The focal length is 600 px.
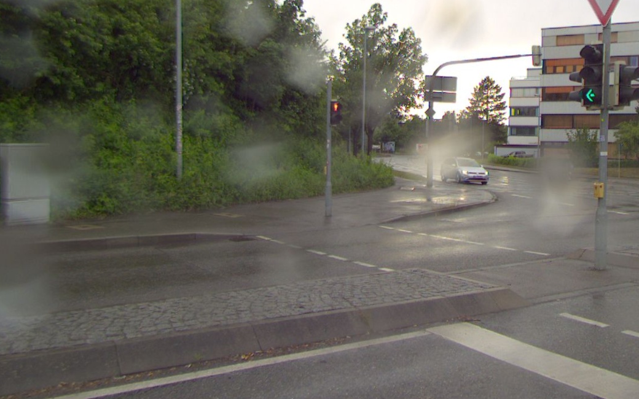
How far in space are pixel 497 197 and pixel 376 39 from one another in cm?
3001

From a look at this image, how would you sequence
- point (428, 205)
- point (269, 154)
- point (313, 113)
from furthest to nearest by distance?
point (313, 113), point (269, 154), point (428, 205)

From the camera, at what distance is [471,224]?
13.4 metres

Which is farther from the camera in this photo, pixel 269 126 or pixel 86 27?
pixel 269 126

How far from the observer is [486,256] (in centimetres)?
900

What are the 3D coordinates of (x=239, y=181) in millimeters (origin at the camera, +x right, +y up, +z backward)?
(-2179, 502, -17066)

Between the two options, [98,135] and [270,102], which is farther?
[270,102]

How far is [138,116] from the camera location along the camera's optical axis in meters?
16.4

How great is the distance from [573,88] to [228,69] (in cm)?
1582

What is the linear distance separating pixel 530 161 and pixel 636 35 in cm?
1802

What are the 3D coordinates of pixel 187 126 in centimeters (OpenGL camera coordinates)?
(-402, 218, -1907)

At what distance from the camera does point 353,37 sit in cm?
5007

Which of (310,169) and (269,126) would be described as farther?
(269,126)

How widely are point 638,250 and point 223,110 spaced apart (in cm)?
1560

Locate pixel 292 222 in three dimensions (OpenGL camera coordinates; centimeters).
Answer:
(-55, -46, -1319)

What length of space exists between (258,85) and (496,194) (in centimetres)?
973

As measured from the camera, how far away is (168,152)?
15507mm

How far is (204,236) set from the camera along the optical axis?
36.9 feet

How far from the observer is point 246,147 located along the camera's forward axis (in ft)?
66.2

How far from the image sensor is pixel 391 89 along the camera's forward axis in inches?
1772

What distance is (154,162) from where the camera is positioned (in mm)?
15265

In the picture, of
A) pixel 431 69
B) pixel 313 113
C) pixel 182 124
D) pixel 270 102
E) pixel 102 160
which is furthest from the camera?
pixel 313 113

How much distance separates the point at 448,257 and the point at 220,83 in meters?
15.2
